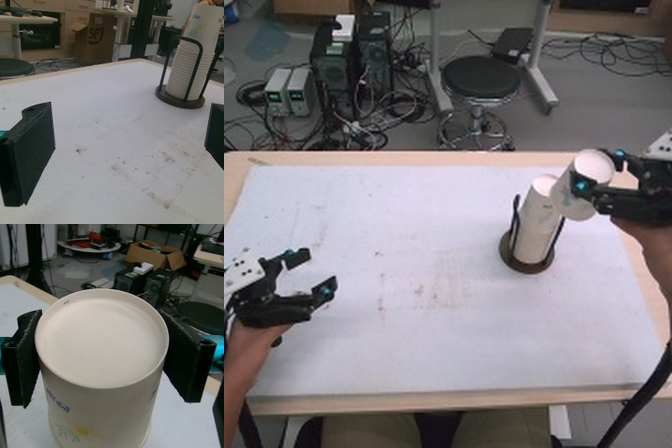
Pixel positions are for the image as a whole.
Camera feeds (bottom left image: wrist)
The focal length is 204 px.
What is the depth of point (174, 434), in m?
0.35
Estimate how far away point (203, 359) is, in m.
0.07
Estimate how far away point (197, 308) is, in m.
1.14
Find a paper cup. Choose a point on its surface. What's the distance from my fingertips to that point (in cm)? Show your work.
Where the fingertips would meet: pixel (98, 347), depth: about 11.2 cm
Paper cup: pixel (97, 364), depth: about 8.1 cm
Ahead = object depth - fingertip depth = 8.1 - 11.2 = -3.1 cm
Right of the fingertips: about -0.3 cm
Down from the fingertips: about 0.5 cm
Total distance = sqrt(ahead^2 + right^2 + down^2) = sqrt((-3.1)^2 + (-0.3)^2 + 0.5^2) = 3.2 cm
